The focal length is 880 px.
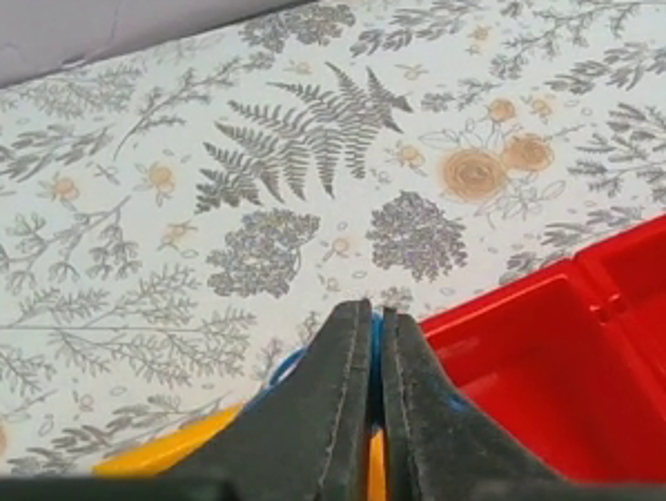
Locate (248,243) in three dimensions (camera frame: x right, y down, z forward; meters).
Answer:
(-0.049, -0.004, 0.519)

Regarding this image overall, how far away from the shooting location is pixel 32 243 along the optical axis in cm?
52.0

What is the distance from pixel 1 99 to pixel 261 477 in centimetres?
55.5

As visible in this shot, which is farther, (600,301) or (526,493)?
(600,301)

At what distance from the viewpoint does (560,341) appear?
1.459 ft

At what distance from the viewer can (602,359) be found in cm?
41.3

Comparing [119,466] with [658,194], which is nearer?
[119,466]

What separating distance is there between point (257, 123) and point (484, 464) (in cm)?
50.0

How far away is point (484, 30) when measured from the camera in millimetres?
610

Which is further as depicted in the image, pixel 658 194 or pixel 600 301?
pixel 658 194

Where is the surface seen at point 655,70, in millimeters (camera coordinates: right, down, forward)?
(225, -125, 590)

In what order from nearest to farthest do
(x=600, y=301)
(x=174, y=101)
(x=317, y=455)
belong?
(x=317, y=455) → (x=600, y=301) → (x=174, y=101)

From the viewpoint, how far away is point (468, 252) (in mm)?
515

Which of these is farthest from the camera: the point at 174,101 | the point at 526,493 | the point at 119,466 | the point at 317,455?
the point at 174,101

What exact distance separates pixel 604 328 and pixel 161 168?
288mm

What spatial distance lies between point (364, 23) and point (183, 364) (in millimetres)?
278

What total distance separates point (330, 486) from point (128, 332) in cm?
42.9

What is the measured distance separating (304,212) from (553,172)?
6.27 inches

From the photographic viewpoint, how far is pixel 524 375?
47.1 centimetres

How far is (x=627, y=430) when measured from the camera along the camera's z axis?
41.8cm

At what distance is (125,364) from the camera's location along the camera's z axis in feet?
1.574

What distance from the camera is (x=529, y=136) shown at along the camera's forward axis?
559mm

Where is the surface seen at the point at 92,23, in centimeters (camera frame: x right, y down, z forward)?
(-15.6, -14.8, 57.3)
